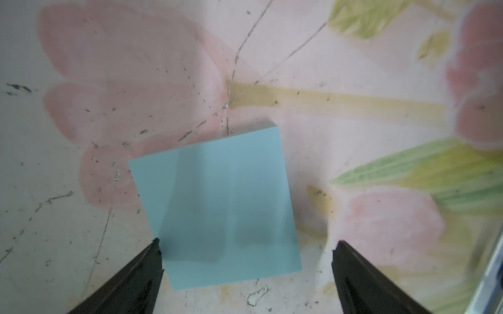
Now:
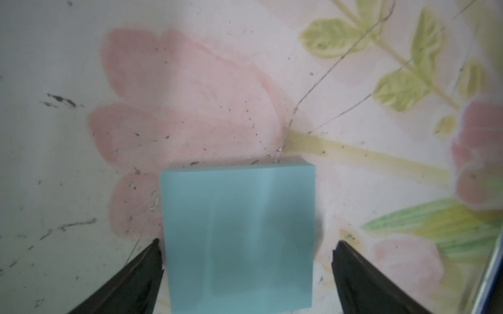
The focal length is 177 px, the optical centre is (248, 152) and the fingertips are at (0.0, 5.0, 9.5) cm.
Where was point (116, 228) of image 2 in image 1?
[90, 198]
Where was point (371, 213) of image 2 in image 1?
[343, 166]
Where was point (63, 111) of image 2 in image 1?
[22, 98]
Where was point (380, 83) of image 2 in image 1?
[336, 7]
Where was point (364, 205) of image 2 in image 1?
[333, 157]
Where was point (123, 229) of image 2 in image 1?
[96, 199]
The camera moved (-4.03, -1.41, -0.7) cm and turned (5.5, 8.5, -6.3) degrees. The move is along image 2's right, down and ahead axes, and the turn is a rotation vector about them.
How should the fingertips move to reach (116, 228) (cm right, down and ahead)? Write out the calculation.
Same point in image 1: (90, 198)
Lens distortion: small
Corrected for the turn = (90, 198) rotated by (-5.5, -8.5, 6.3) degrees = (23, 203)
Parallax in x = 23 - 116 = -93 px
Pixels from centre = 23 - 248 = -225 px
Depth = (focal length * move right - pixels from centre * move ahead) / parallax = (177 * (-4.03) - (-225) * (-0.7)) / (-93) = (-713.31 - 157.5) / (-93) = -870.81 / (-93) = 9.4 cm
Right of the camera ≈ -7.0 cm
Down from the camera ≈ 3.8 cm
Offset = (right, down, depth) - fingertips = (-7.0, 3.8, 9.4) - (0.0, 5.0, 9.5) = (-7.0, -1.2, -0.1) cm
Between the fingers? no
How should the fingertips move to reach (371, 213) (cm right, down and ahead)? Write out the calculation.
Same point in image 1: (343, 166)
Lens distortion: small
Corrected for the turn = (343, 166) rotated by (-5.5, -8.5, 6.3) degrees = (310, 190)
Parallax in x = 310 - 371 = -61 px
Pixels from centre = 310 - 248 = 62 px
Depth = (focal length * move right - pixels from centre * move ahead) / parallax = (177 * (-4.03) - 62 * (-0.7)) / (-61) = (-713.31 - (-43.4)) / (-61) = -669.91 / (-61) = 11.0 cm
Right of the camera ≈ 7.7 cm
Down from the camera ≈ 3.6 cm
Offset = (right, down, depth) - fingertips = (7.7, 3.6, 11.0) - (0.0, 5.0, 9.5) = (7.7, -1.4, 1.5) cm
Between the fingers? no
